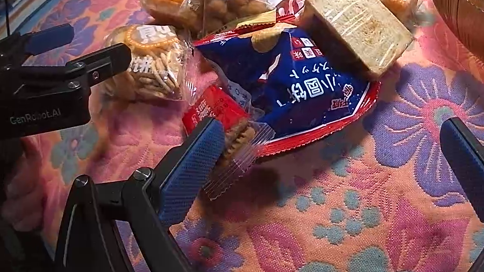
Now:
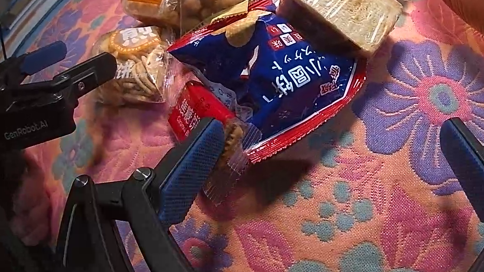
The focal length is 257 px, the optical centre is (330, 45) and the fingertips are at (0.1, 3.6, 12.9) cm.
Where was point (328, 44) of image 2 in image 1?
[343, 61]
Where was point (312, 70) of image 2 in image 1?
[327, 84]
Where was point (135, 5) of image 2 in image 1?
[154, 0]
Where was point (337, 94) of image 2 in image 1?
[347, 111]
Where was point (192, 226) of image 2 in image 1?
[202, 226]
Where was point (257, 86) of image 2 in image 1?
[273, 91]
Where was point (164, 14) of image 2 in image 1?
[184, 14]
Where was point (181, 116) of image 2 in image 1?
[196, 115]
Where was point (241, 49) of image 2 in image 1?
[263, 55]
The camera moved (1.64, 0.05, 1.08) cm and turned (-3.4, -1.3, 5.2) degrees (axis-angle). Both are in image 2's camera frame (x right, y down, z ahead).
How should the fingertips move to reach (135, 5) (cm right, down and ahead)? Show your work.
Match in image 1: (154, 0)
Lens distortion: too large to triangulate
Depth by eye ≈ 18.2 cm
Right of the camera ≈ -17.6 cm
Down from the camera ≈ -3.6 cm
From the fingertips = (right, down, depth) - fingertips = (-17.6, -3.6, 18.2) - (0.1, 3.6, 12.9) = (-17.7, -7.2, 5.3) cm
Would closing now pinch that exact spot? no
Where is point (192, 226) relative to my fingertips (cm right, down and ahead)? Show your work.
Match in image 1: (202, 226)
Lens distortion: too large to triangulate
Depth by eye ≈ 9.8 cm
Right of the camera ≈ -7.5 cm
Down from the camera ≈ 9.8 cm
From the fingertips = (right, down, depth) - fingertips = (-7.5, 9.8, 9.8) - (0.1, 3.6, 12.9) = (-7.6, 6.2, -3.1) cm
Would closing now pinch that exact spot? no
